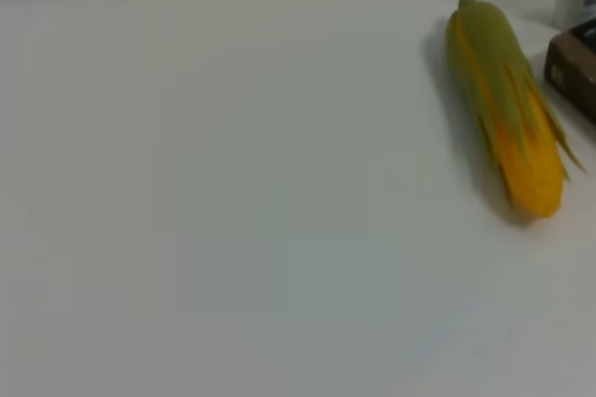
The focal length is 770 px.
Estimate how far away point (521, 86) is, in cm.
53.1
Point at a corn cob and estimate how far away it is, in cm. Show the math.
Pixel: (506, 103)
Edge pixels: (475, 119), (540, 91)
Size in the image = √((540 - 475)² + (119 - 91)²) = 71 px
Physical size ≈ 5.1 cm
Distance = focal length × physical size / size in the image = 770 × 5.1 / 71 = 55.3 cm
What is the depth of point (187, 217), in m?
0.526
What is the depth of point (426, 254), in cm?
50.8
